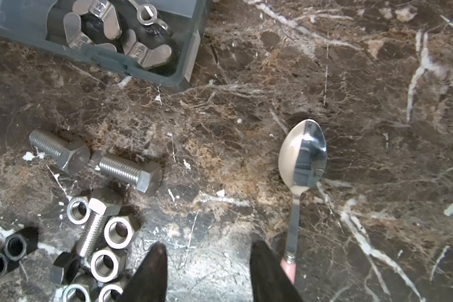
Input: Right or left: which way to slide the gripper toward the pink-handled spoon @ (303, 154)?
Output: right
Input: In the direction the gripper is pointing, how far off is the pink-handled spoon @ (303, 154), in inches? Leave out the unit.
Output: 3.1
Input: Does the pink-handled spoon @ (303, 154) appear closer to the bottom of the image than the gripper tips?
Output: no
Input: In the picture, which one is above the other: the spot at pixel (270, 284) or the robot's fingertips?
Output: the robot's fingertips
